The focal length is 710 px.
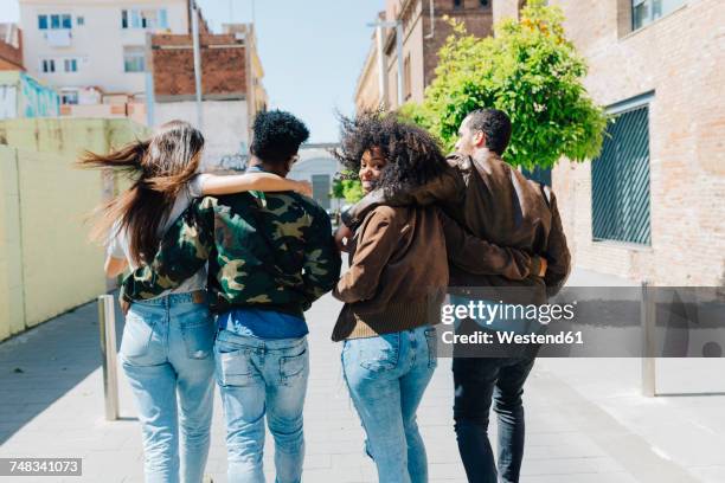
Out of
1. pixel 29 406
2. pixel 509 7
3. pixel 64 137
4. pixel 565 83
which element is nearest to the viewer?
pixel 29 406

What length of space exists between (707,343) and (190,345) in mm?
6559

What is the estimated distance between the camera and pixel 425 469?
3.07 m

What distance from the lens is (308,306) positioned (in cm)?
305

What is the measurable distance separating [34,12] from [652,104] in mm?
57423

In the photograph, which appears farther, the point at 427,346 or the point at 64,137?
the point at 64,137

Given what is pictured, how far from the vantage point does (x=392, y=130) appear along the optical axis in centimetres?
280

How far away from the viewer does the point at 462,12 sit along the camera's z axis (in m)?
30.4

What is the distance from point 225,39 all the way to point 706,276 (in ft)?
117

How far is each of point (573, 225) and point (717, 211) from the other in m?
5.91

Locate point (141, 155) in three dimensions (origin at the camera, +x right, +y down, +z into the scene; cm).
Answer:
(-94, -37, 304)

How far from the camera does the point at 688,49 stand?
1070 centimetres

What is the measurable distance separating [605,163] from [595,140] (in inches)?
233

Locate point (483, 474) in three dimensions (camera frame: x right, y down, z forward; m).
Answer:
(0.54, 1.03, 3.14)

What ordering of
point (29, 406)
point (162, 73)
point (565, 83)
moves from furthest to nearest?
point (162, 73)
point (565, 83)
point (29, 406)

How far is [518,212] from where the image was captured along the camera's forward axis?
3.00m

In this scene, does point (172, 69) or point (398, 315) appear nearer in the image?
point (398, 315)

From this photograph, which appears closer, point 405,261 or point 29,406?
point 405,261

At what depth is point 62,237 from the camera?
36.8 ft

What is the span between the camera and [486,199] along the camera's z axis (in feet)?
9.65

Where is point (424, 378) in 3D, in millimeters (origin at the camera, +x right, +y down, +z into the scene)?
(250, 550, 2863)

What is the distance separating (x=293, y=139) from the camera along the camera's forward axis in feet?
9.55

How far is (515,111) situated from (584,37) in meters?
7.57
